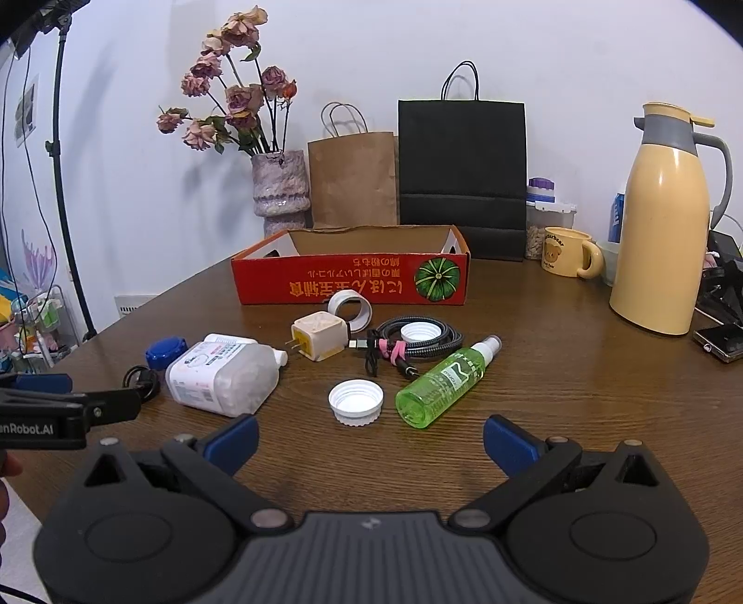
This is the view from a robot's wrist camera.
1. To put the green spray bottle @ 444,384 on the opposite side of the blue cap @ 165,352 in the camera's view, should it be moved right or left?
Left.
2. If the photo were rotated 90 degrees clockwise, would the blue cap @ 165,352 appear above or below the green spray bottle @ 444,384?
Above.
